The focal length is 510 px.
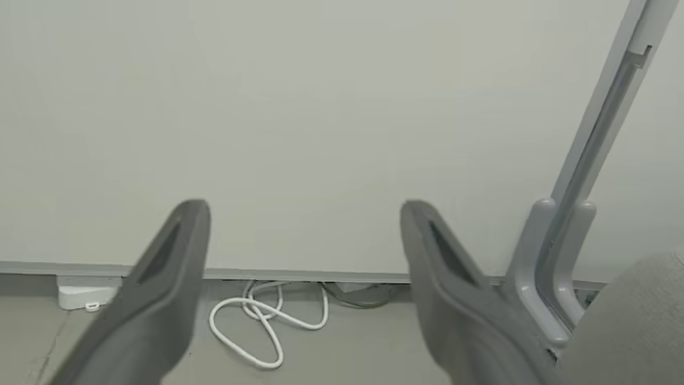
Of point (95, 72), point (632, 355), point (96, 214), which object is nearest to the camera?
point (632, 355)

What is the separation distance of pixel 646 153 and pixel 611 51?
0.199 meters

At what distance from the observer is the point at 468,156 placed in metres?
0.773

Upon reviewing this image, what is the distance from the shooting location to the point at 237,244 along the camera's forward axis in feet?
2.535

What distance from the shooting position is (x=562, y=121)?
30.53 inches

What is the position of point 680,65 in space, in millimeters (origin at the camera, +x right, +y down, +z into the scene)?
(503, -189, 759)

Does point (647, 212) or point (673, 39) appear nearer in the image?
point (673, 39)

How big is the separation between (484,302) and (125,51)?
2.055 feet

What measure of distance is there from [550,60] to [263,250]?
50.3 centimetres

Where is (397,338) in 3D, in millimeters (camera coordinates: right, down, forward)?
(91, 239, 840)

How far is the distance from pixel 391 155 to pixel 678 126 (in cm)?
46.7

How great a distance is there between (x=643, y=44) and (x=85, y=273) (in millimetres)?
883

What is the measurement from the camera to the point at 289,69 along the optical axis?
65.5 cm

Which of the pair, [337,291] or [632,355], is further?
[337,291]

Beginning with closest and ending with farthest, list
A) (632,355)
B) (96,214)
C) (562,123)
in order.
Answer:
(632,355) < (96,214) < (562,123)

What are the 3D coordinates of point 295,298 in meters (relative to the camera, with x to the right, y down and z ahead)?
(-0.079, 0.181, 0.872)

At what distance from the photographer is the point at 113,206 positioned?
0.701 m

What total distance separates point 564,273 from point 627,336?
37.0cm

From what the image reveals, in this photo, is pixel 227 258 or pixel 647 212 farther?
pixel 647 212

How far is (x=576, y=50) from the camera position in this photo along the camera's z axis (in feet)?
2.369

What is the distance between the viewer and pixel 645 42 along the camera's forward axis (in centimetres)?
73.4

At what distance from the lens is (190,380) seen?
688 mm

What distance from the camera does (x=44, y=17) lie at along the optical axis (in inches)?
22.34
